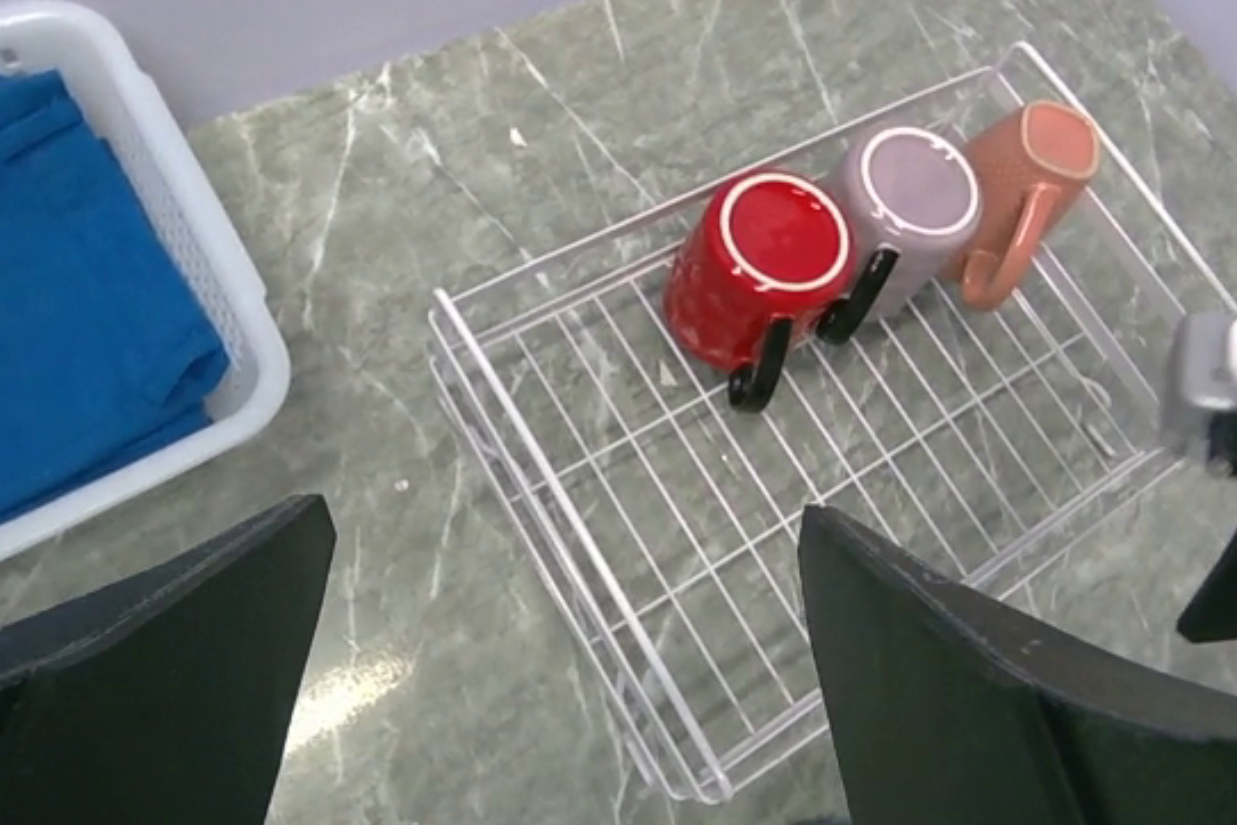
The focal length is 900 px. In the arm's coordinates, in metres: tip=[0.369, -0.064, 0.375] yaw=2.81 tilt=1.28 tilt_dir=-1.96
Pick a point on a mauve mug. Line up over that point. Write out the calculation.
Mauve mug: pixel (903, 183)
Where the gripper would land: (472, 699)
Offset right in the image ~ 0.211 m
Offset up in the image ~ 0.264 m
Image right, in the arm's axes = (cos(yaw), sin(yaw)) = (cos(2.81), sin(2.81)) = (-0.946, 0.326)
Image up, in the arm's axes = (-sin(yaw), cos(yaw)) = (-0.326, -0.946)
Move = offset right * image right + offset up * image up = 0.211 * (-0.946, 0.326) + 0.264 * (-0.326, -0.946) = (-0.286, -0.181) m
Target = tip + move = (0.369, -0.064) + (-0.286, -0.181) = (0.083, -0.245) m
Distance to move = sqrt((-0.286)**2 + (-0.181)**2) = 0.338 m
Lined up before moving (within 0.02 m)? 0.338 >= 0.02, so no
